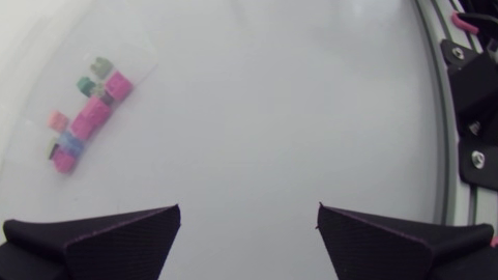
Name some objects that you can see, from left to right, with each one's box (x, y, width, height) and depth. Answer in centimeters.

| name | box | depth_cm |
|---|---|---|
| pink block | [48, 110, 20, 23] | 29.8 |
| pink block | [52, 148, 24, 25] | 25.8 |
| blue block | [57, 131, 27, 27] | 25.8 |
| pink block | [70, 112, 26, 29] | 26.7 |
| green block | [77, 77, 18, 20] | 29.6 |
| pink block | [80, 95, 31, 32] | 27.0 |
| green block | [90, 57, 24, 23] | 35.2 |
| pink block | [105, 71, 28, 30] | 28.1 |

